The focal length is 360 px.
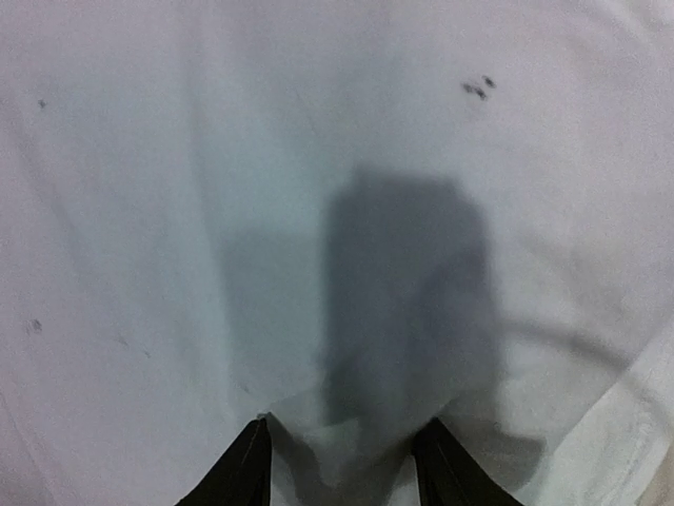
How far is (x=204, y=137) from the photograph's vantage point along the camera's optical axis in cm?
8.4

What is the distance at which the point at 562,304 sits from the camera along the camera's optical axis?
84 mm

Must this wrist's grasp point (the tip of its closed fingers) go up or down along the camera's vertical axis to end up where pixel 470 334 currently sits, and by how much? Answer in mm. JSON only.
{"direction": "up", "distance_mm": 32}

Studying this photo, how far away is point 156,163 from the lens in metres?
0.08

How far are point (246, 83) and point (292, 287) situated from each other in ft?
0.17

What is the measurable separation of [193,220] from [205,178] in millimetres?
11

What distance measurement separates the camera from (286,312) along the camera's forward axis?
0.09 m

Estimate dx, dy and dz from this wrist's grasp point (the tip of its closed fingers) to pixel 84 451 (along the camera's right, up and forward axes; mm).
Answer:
(-94, -21, 1)

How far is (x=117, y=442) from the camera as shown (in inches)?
3.62

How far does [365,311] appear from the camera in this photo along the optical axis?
8.6cm

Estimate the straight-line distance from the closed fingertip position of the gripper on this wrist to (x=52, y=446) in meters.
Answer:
0.12

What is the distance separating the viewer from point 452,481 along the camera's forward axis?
62 millimetres

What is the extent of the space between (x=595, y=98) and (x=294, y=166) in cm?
8.7

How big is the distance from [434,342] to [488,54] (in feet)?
0.25

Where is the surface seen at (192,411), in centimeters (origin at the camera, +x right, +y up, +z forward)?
(-4.1, -4.5, 8.9)

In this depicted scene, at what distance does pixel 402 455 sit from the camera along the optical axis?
9.1cm

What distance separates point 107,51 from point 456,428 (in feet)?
0.49

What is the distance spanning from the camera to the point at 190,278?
87 mm

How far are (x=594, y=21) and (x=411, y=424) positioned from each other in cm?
13.1

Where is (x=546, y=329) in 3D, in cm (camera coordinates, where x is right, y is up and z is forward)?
(5.6, -2.1, 8.4)

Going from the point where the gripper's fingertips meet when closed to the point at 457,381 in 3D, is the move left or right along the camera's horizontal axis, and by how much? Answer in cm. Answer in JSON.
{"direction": "right", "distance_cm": 3.0}

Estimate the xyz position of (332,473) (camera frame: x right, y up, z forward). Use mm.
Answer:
(-2, -66, 92)
